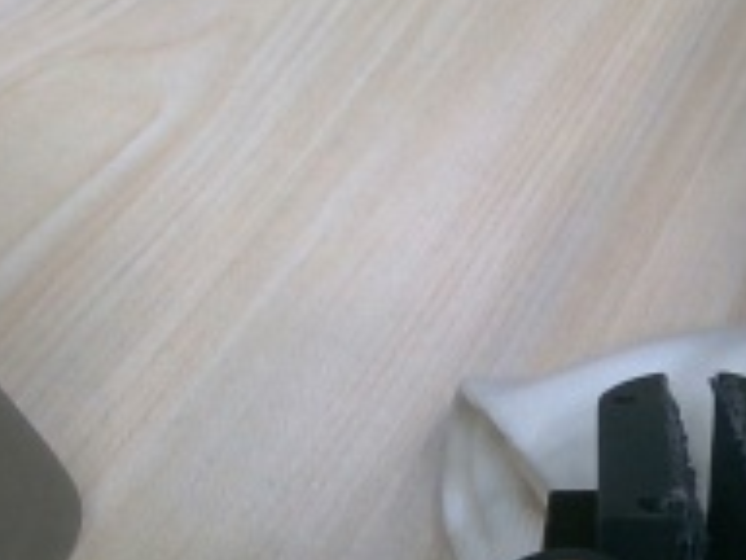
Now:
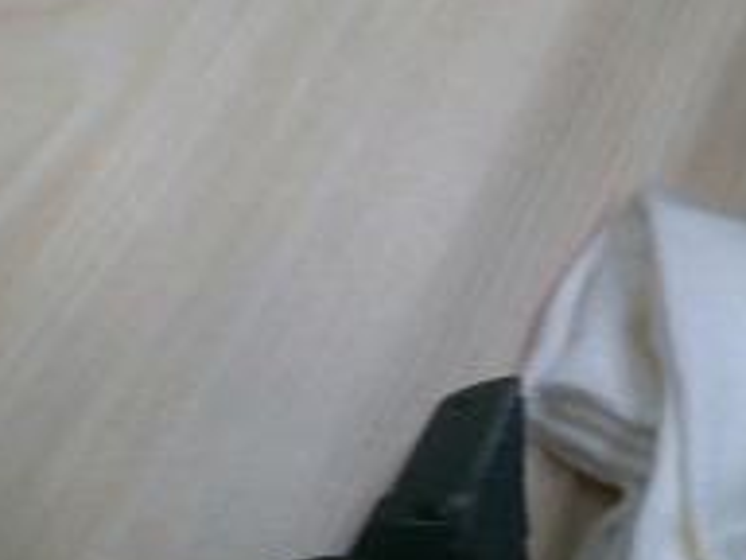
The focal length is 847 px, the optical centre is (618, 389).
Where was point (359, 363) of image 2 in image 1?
[364, 315]
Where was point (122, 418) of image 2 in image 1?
[176, 341]
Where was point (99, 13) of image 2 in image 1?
[181, 52]
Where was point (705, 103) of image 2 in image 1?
[652, 145]
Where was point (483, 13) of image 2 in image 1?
[482, 70]
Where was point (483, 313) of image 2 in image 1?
[464, 285]
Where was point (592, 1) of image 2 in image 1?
[569, 67]
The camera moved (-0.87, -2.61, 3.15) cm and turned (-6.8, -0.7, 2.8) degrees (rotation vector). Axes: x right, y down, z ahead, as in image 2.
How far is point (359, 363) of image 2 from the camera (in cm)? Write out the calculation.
Same point in image 1: (364, 315)
Lens distortion: small
Corrected for the turn = (364, 315) rotated by (6.8, 0.7, -2.8) degrees = (365, 225)
Disparity in y = 225 - 363 = -138 px
Pixels from centre = 225 - 389 = -164 px
Depth = (focal length * move down - pixels from centre * move ahead) / disparity = (847 * (-2.61) - (-164) * 3.15) / (-138) = (-2210.67 - (-516.6)) / (-138) = -1694.07 / (-138) = 12.3 cm
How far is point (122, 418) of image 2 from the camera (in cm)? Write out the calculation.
Same point in image 1: (176, 341)
Lens distortion: small
Corrected for the turn = (176, 341) rotated by (6.8, 0.7, -2.8) degrees = (179, 261)
Disparity in y = 261 - 418 = -157 px
Pixels from centre = 261 - 389 = -128 px
Depth = (focal length * move down - pixels from centre * move ahead) / disparity = (847 * (-2.61) - (-128) * 3.15) / (-157) = (-2210.67 - (-403.2)) / (-157) = -1807.47 / (-157) = 11.5 cm
